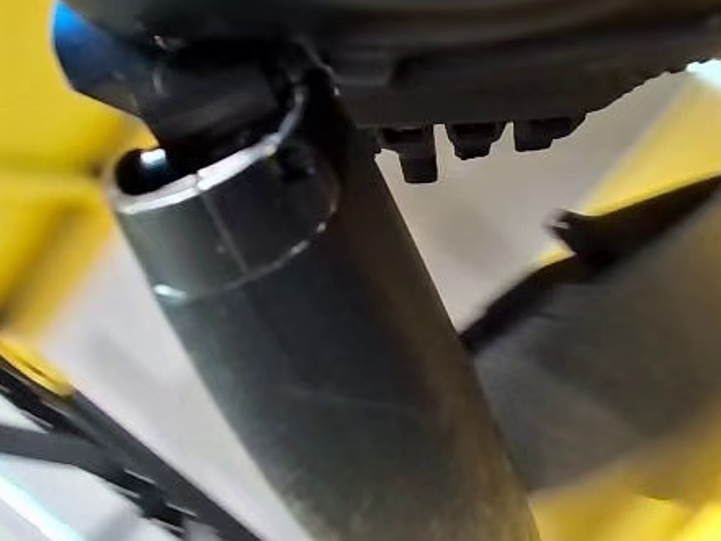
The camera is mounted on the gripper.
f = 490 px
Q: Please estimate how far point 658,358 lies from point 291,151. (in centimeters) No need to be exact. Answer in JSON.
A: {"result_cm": 14}
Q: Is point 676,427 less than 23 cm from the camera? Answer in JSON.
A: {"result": true}
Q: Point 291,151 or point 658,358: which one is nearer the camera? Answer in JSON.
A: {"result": "point 291,151"}
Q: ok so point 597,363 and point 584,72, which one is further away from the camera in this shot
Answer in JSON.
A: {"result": "point 597,363"}
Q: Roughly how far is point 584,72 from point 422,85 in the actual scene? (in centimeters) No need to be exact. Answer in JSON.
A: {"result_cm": 2}
